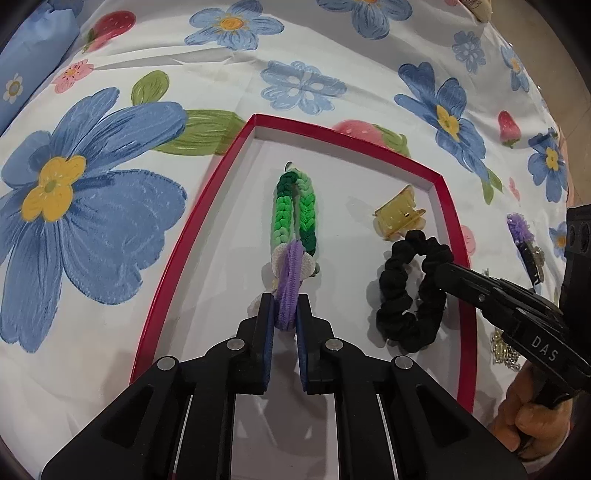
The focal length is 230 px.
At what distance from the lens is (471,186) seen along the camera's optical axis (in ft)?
0.819

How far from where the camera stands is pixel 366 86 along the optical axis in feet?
0.883

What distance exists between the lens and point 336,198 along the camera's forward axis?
0.190 m

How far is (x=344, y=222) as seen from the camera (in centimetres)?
18.0

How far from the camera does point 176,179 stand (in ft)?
0.506

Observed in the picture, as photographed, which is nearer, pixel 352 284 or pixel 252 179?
pixel 352 284

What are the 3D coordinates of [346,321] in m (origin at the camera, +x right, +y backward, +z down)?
(0.041, -0.142, 0.052)

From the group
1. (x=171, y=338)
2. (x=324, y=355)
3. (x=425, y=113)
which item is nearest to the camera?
(x=324, y=355)

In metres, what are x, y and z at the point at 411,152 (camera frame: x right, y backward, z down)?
(0.156, -0.234, -0.111)

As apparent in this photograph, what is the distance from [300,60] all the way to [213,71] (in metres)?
0.123

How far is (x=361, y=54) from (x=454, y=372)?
1.480 feet

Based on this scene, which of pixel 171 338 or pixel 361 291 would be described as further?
pixel 361 291

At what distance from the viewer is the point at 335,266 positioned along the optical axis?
0.160m

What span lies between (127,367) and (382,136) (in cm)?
31.8

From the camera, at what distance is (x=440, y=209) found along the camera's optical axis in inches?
7.73

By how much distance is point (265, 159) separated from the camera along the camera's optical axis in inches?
7.59

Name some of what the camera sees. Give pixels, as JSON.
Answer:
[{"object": "purple hair tie", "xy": [290, 280]}, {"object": "black scrunchie", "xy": [410, 291]}]

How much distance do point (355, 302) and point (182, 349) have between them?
116 mm
